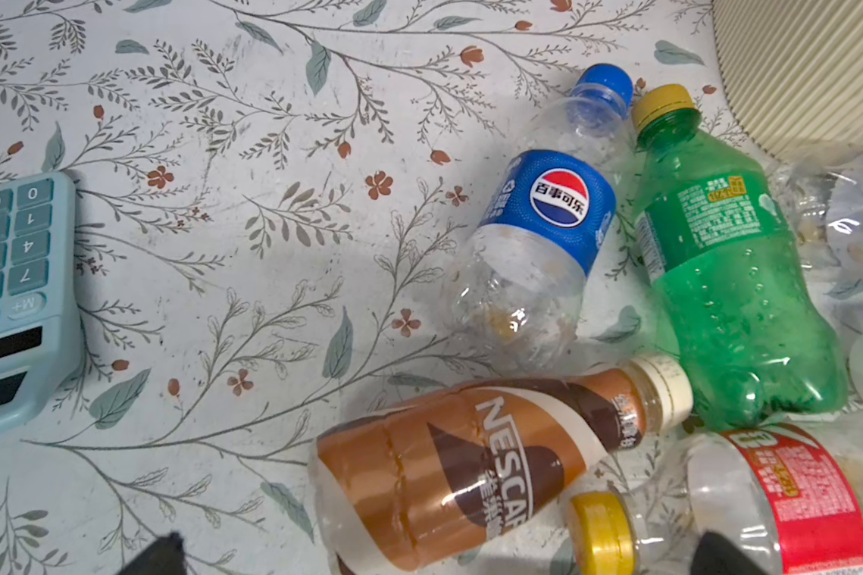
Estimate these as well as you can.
> Which direction, left or right, in the camera's frame, would you tell someone to slide the green bottle at (x=761, y=354) so it sits level with the gripper side to side?
[A] right
[B] left
B
> For someone facing the lens head-on, which arm, left or right, would have to reach across their body to touch the green bottle at (x=761, y=354)?
[A] left
[B] right
B
> If you cropped rows off the bottom of the photo one at a time, which of the brown Nescafe bottle at (x=432, y=473) or the green bottle at (x=761, y=354) would disappear first?
[A] the brown Nescafe bottle
[B] the green bottle
A
